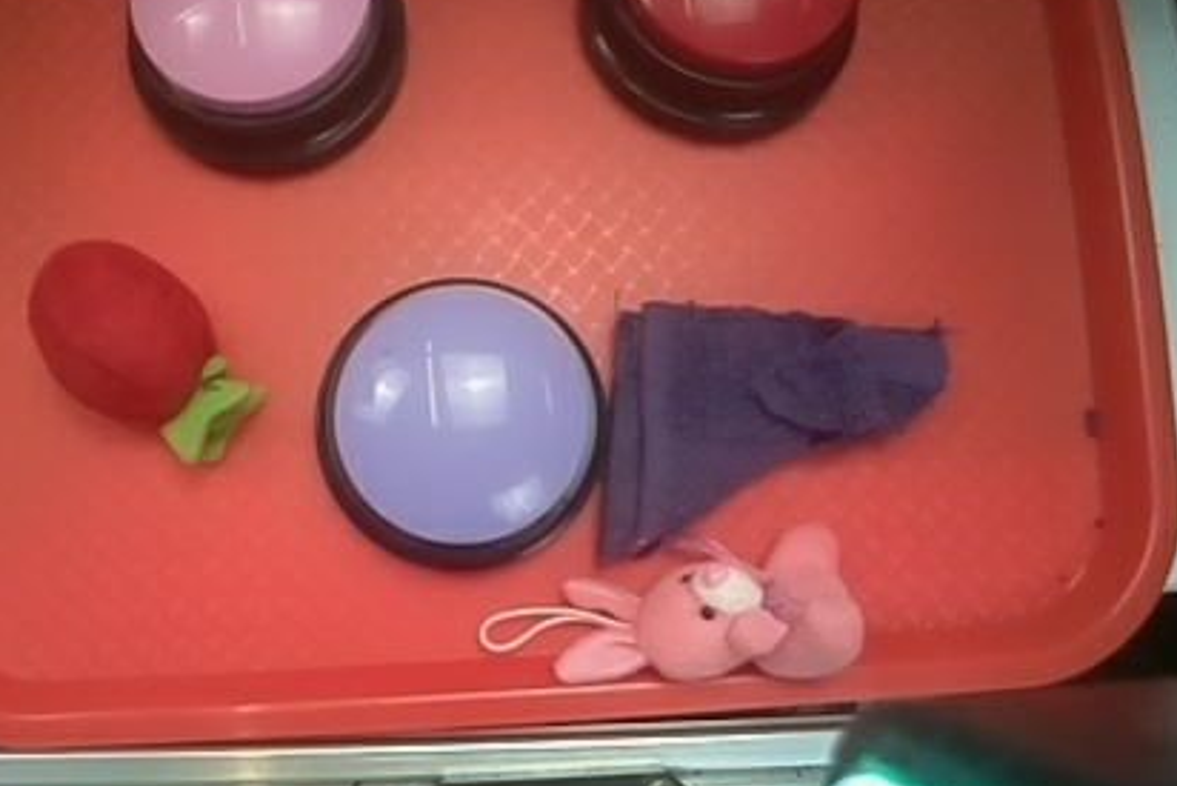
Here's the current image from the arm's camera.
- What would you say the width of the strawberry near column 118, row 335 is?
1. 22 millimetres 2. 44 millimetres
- 2. 44 millimetres
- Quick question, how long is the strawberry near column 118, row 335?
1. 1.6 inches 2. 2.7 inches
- 2. 2.7 inches
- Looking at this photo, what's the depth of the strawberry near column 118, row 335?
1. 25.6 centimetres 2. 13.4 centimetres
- 1. 25.6 centimetres
